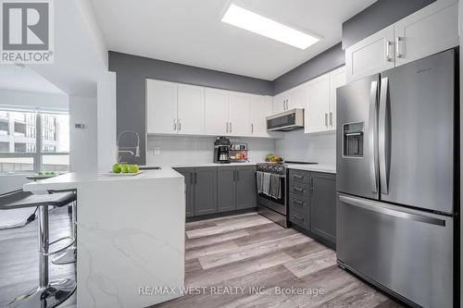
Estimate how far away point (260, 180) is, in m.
3.414
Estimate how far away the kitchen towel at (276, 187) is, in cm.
303.1
